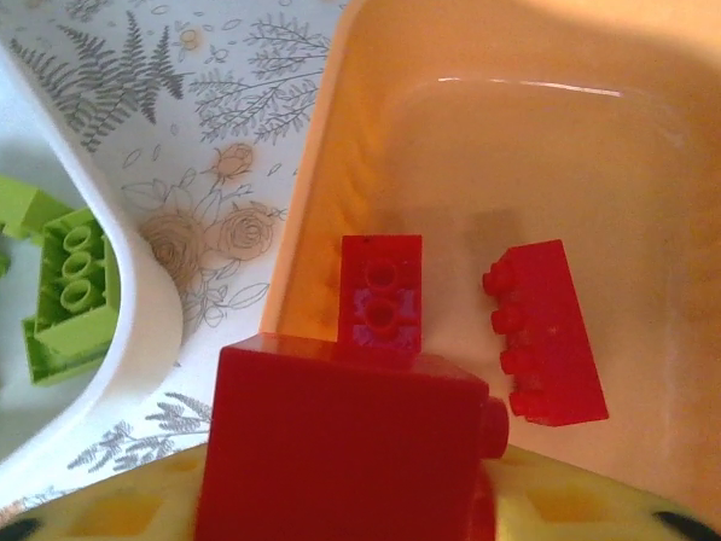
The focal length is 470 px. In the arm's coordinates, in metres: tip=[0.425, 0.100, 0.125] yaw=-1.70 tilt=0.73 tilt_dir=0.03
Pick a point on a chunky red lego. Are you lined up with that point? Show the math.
Chunky red lego: pixel (335, 455)
Going straight down, the gripper lands at: (344, 465)
Error right in the image ≈ 0.003 m
Error up in the image ≈ 0.003 m
Image right, in the arm's axes = (cos(yaw), sin(yaw)) = (cos(-1.70), sin(-1.70)) = (-0.129, -0.992)
Image up, in the arm's axes = (-sin(yaw), cos(yaw)) = (0.992, -0.129)
Move = error right · image right + error up · image up = 0.003 · (-0.129, -0.992) + 0.003 · (0.992, -0.129) = (0.003, -0.003) m
New position = tip + move = (0.425, 0.100) + (0.003, -0.003) = (0.428, 0.097) m
Distance to move = √(0.003² + (-0.003)²) = 0.004 m
Lined up (within 0.02 m)? 0.004 < 0.02, so yes
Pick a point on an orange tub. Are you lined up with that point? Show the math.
Orange tub: pixel (346, 105)
Going straight down, the gripper lands at: (344, 465)
Error right in the image ≈ -0.004 m
Error up in the image ≈ 0.122 m
Image right, in the arm's axes = (cos(yaw), sin(yaw)) = (cos(-1.70), sin(-1.70)) = (-0.129, -0.992)
Image up, in the arm's axes = (-sin(yaw), cos(yaw)) = (0.992, -0.129)
Move = error right · image right + error up · image up = -0.004 · (-0.129, -0.992) + 0.122 · (0.992, -0.129) = (0.122, -0.012) m
New position = tip + move = (0.425, 0.100) + (0.122, -0.012) = (0.547, 0.088) m
Distance to move = √(0.122² + (-0.012)²) = 0.123 m
Lined up (within 0.02 m)? 0.123 ≥ 0.02, so no
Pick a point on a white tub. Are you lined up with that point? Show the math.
White tub: pixel (141, 323)
Going straight down, the gripper lands at: (344, 465)
Error right in the image ≈ -0.075 m
Error up in the image ≈ 0.042 m
Image right, in the arm's axes = (cos(yaw), sin(yaw)) = (cos(-1.70), sin(-1.70)) = (-0.129, -0.992)
Image up, in the arm's axes = (-sin(yaw), cos(yaw)) = (0.992, -0.129)
Move = error right · image right + error up · image up = -0.075 · (-0.129, -0.992) + 0.042 · (0.992, -0.129) = (0.051, 0.069) m
New position = tip + move = (0.425, 0.100) + (0.051, 0.069) = (0.476, 0.169) m
Distance to move = √(0.051² + 0.069²) = 0.086 m
Lined up (within 0.02 m)? 0.086 ≥ 0.02, so no
